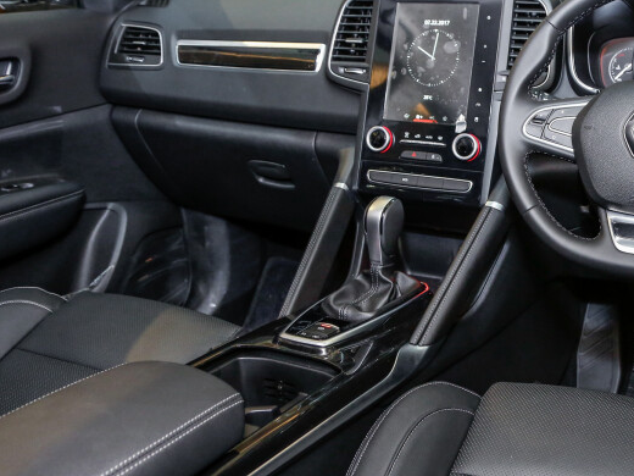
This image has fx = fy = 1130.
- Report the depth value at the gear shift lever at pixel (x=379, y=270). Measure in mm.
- Approximately 1456 mm.
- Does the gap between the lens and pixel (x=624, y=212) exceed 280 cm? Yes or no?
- no
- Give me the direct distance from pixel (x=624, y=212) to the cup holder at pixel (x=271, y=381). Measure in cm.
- Estimated: 47.4 cm.
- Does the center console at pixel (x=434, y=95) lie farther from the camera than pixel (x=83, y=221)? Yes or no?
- no
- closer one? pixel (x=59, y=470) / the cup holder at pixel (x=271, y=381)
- Pixel (x=59, y=470) sits closer.
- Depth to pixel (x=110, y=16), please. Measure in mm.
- About 1912 mm.
